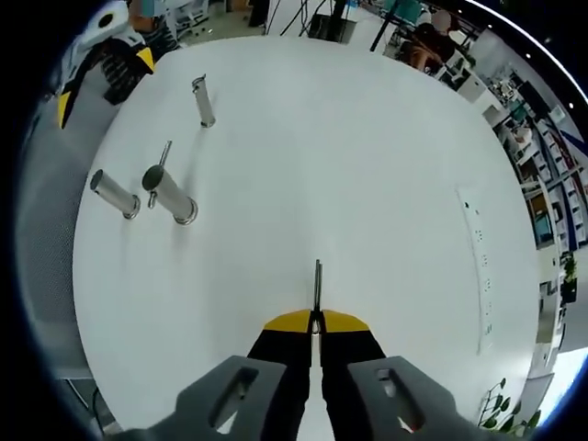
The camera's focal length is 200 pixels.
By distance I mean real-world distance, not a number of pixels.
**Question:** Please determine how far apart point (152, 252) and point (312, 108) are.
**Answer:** around 24.8 cm

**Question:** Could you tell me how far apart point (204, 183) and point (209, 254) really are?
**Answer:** around 6.9 cm

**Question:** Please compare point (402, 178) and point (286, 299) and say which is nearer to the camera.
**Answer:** point (286, 299)

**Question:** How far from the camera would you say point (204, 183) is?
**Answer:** around 16.7 cm

